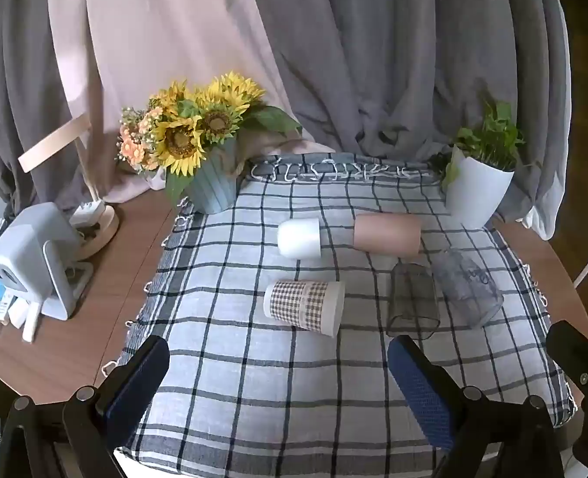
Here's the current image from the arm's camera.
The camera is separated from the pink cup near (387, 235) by 40.0 cm.
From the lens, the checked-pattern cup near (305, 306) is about 30.8 cm away.
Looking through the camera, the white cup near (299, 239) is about 39.9 cm away.
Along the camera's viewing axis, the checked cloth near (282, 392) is 27.9 cm out.
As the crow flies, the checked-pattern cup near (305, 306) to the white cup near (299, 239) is 12.1 cm.
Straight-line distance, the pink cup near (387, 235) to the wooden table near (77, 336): 55.4 cm.
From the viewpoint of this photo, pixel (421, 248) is 44.7 cm away.
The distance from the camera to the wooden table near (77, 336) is 33.0 cm.
